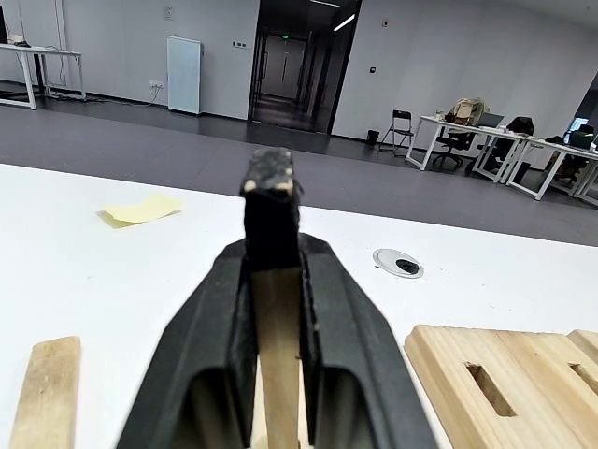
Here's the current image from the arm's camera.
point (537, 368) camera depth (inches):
7.9
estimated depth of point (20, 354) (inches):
6.5
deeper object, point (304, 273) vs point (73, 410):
point (73, 410)
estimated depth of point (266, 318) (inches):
3.1
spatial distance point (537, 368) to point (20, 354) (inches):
13.4
